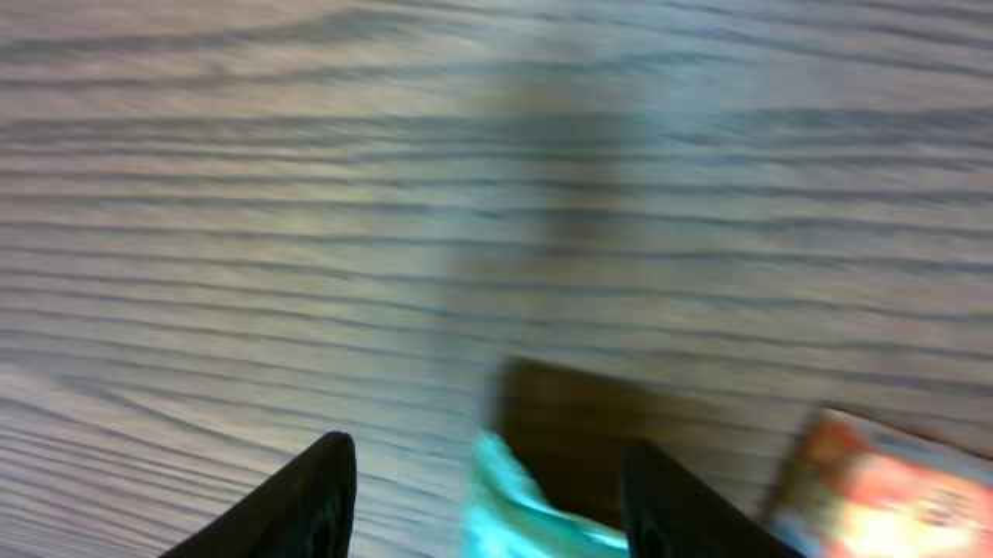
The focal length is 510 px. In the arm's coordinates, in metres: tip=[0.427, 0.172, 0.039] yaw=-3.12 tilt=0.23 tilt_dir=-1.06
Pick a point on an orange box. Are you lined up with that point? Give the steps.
Orange box: at (888, 495)
Going straight down, the gripper lands at: (510, 367)
Error right in the picture ≈ 0.088 m
Error up in the picture ≈ -0.019 m
Picture right, in the arm's axes = (cos(yaw), sin(yaw)) = (cos(-3.12), sin(-3.12)) = (-1.000, -0.022)
Picture up, in the arm's axes = (-sin(yaw), cos(yaw)) = (0.022, -1.000)
Move = error right × picture right + error up × picture up = 0.088 × (-1.000, -0.022) + (-0.019) × (0.022, -1.000) = (-0.088, 0.017) m
New position = tip + move = (0.427, 0.172) + (-0.088, 0.017) = (0.339, 0.189) m
Length of the move = √((-0.088)² + 0.017²) = 0.090 m
Lined up (within 0.02 m)? 0.090 ≥ 0.02, so no
